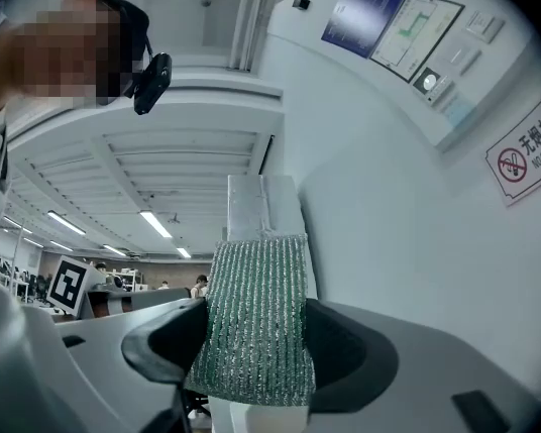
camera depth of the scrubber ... 3.2 inches
